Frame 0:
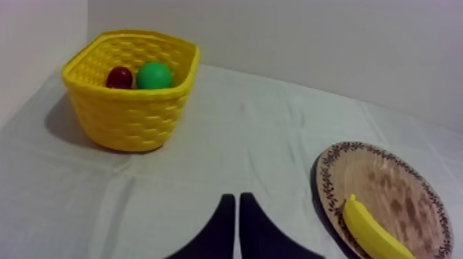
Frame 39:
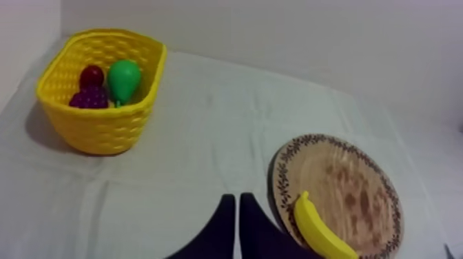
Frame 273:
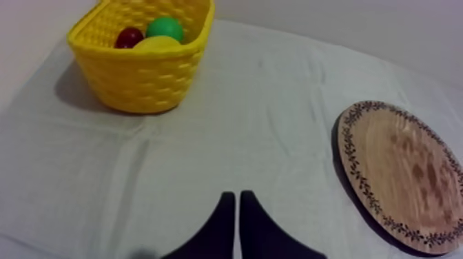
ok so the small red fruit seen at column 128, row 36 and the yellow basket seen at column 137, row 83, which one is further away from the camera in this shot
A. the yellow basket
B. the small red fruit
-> B. the small red fruit
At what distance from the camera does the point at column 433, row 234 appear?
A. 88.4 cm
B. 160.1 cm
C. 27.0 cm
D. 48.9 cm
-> C. 27.0 cm
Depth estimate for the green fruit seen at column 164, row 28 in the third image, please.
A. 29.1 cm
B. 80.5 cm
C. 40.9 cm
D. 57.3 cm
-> C. 40.9 cm
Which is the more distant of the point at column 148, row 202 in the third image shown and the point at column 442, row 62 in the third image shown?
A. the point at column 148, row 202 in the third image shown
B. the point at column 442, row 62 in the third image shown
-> B. the point at column 442, row 62 in the third image shown
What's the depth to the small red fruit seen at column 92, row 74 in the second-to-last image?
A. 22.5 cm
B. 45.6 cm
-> B. 45.6 cm
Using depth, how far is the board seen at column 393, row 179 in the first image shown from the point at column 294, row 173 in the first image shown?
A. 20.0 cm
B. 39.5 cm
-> A. 20.0 cm
